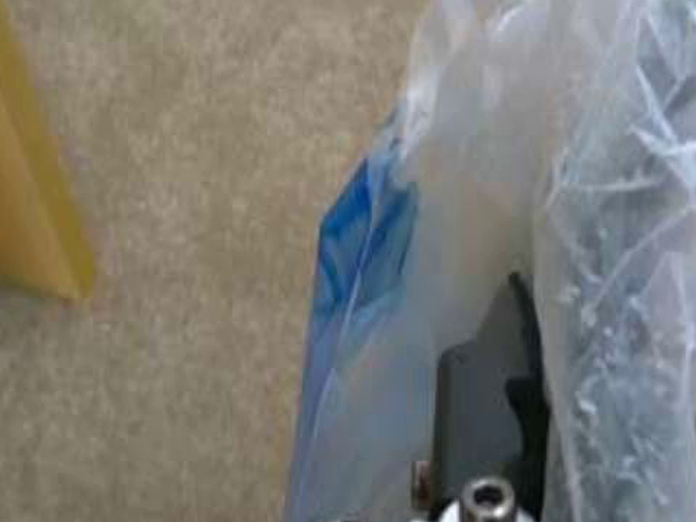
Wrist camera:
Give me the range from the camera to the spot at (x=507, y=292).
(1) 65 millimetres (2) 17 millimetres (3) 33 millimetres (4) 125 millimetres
4

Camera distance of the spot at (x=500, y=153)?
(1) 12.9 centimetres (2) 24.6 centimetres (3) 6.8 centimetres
1

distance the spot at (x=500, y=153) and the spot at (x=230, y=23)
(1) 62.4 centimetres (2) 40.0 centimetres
1

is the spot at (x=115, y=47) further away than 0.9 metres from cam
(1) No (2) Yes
1

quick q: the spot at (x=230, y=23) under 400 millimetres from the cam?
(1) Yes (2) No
2

